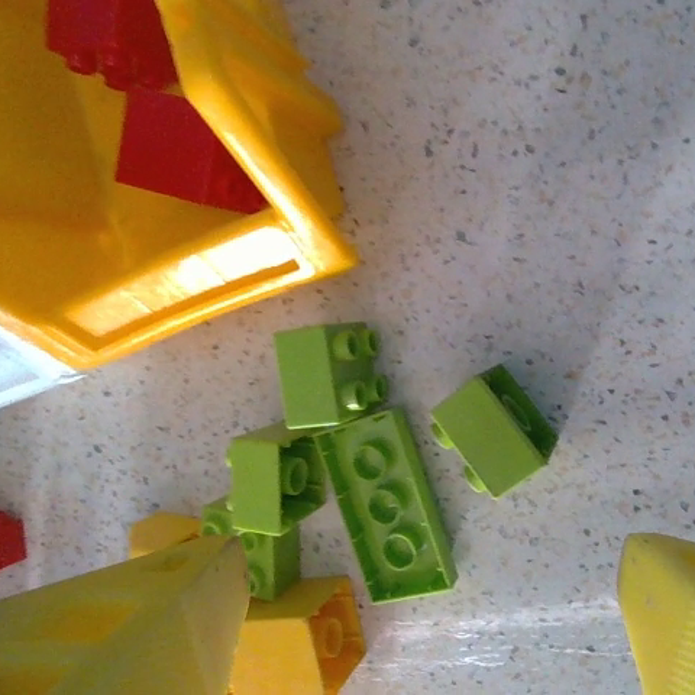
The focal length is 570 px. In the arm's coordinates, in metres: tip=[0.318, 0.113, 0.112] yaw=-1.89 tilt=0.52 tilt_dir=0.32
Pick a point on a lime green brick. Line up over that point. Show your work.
Lime green brick: at (490, 420)
Spot straight below the gripper: (511, 465)
Offset right in the picture ≈ -0.006 m
Offset up in the picture ≈ 0.012 m
Picture right, in the arm's axes = (cos(yaw), sin(yaw)) = (cos(-1.89), sin(-1.89)) = (-0.314, -0.949)
Picture up, in the arm's axes = (-sin(yaw), cos(yaw)) = (0.949, -0.314)
Move = offset right × picture right + offset up × picture up = -0.006 × (-0.314, -0.949) + 0.012 × (0.949, -0.314) = (0.013, 0.002) m
New position = tip + move = (0.318, 0.113) + (0.013, 0.002) = (0.331, 0.115) m
Length of the move = √(0.013² + 0.002²) = 0.013 m
Lined up before moving (within 0.02 m)? 0.013 < 0.02, so yes
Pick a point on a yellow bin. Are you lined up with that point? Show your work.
Yellow bin: at (94, 267)
Spot straight below the gripper: (511, 465)
Offset right in the picture ≈ -0.162 m
Offset up in the picture ≈ 0.063 m
Picture right, in the arm's axes = (cos(yaw), sin(yaw)) = (cos(-1.89), sin(-1.89)) = (-0.314, -0.949)
Picture up, in the arm's axes = (-sin(yaw), cos(yaw)) = (0.949, -0.314)
Move = offset right × picture right + offset up × picture up = -0.162 × (-0.314, -0.949) + 0.063 × (0.949, -0.314) = (0.111, 0.134) m
New position = tip + move = (0.318, 0.113) + (0.111, 0.134) = (0.429, 0.247) m
Length of the move = √(0.111² + 0.134²) = 0.174 m
Lined up (within 0.02 m)? 0.174 ≥ 0.02, so no
